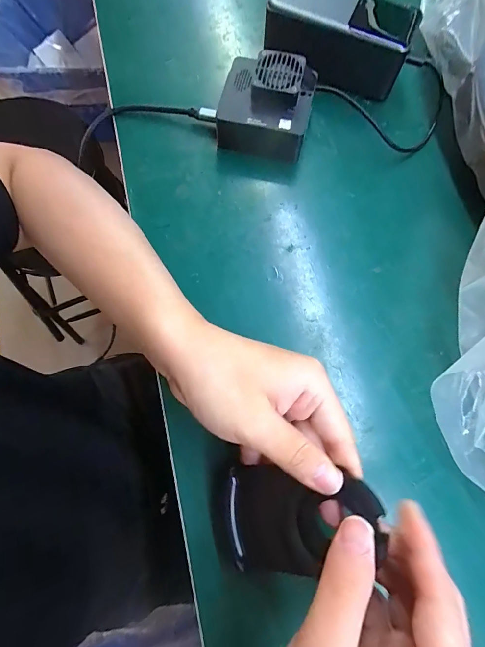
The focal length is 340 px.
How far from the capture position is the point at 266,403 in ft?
0.57

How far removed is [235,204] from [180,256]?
0.07m

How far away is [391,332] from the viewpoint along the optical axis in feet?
0.90

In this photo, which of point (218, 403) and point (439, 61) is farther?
point (439, 61)

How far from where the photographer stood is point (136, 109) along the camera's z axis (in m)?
0.33

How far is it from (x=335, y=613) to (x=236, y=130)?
0.34m

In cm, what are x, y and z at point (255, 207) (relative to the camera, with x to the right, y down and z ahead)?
(1.2, -10.3, 30.2)

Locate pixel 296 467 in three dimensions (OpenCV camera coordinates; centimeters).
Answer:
(2.9, 7.7, 18.0)

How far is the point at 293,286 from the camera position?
284 mm

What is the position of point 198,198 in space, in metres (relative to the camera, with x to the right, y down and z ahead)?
(-0.039, -0.112, 0.305)

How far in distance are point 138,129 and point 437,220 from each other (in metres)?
0.29

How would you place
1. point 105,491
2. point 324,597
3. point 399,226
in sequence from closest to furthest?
point 324,597 < point 399,226 < point 105,491

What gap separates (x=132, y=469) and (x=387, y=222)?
15.48 inches

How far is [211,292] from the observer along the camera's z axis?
281 mm

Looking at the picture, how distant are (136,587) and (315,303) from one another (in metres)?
0.43

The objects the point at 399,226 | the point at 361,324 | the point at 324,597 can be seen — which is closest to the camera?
the point at 324,597

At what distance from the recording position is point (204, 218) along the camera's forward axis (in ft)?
0.98

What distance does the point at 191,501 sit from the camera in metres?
0.24

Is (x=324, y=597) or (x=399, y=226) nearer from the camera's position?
(x=324, y=597)

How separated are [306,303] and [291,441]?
0.13m

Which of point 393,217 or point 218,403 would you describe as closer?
point 218,403

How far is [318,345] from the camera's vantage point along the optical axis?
269mm

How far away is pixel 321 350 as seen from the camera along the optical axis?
0.27m
